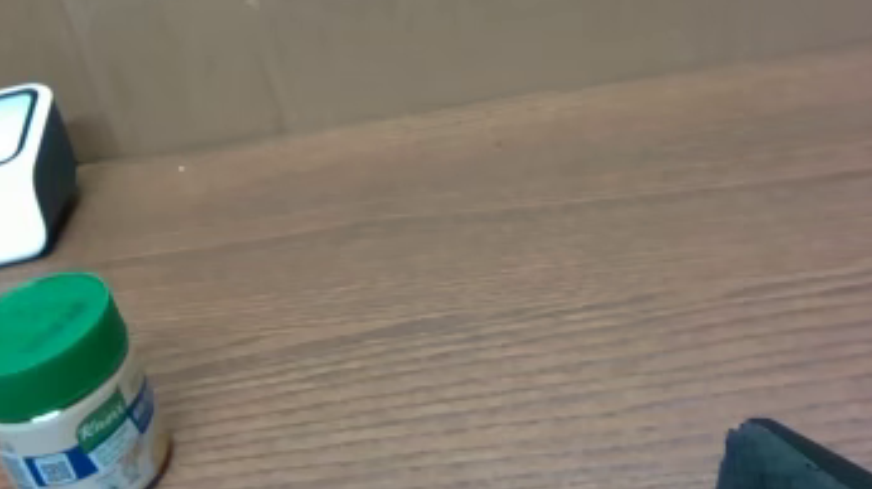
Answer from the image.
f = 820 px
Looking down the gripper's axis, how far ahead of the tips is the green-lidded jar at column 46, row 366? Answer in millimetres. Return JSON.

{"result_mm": 171}

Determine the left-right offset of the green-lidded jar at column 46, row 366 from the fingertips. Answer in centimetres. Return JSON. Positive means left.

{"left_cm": 10.7}

